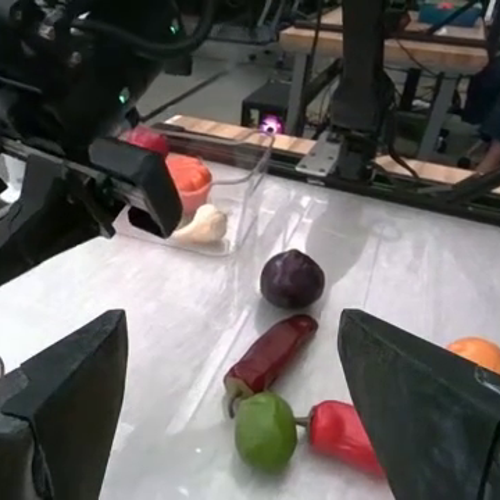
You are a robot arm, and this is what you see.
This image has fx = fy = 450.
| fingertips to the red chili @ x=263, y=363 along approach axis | 22.4 cm |
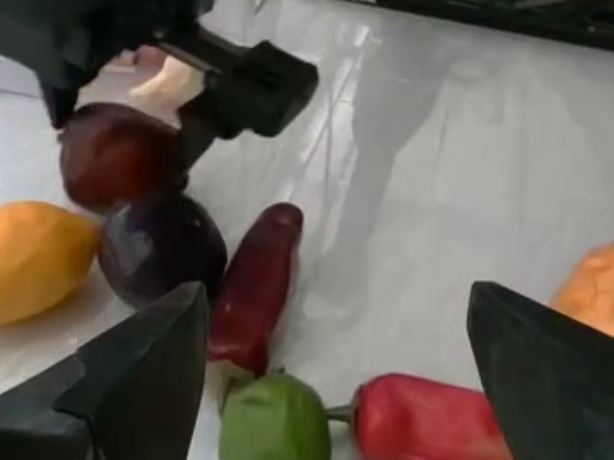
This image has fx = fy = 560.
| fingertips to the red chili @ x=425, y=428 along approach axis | 8.7 cm |
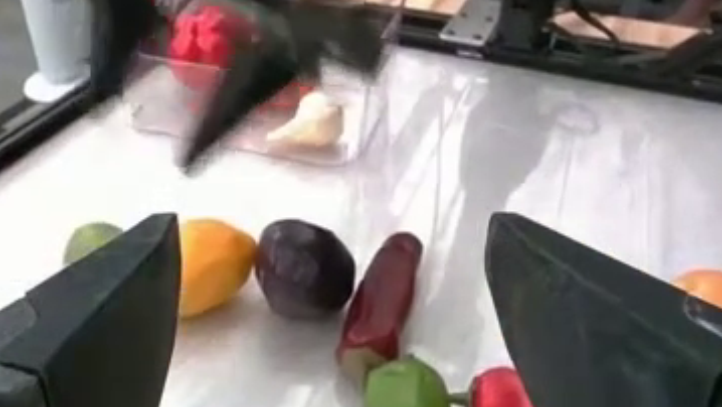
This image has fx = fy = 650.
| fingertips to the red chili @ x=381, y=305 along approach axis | 23.2 cm |
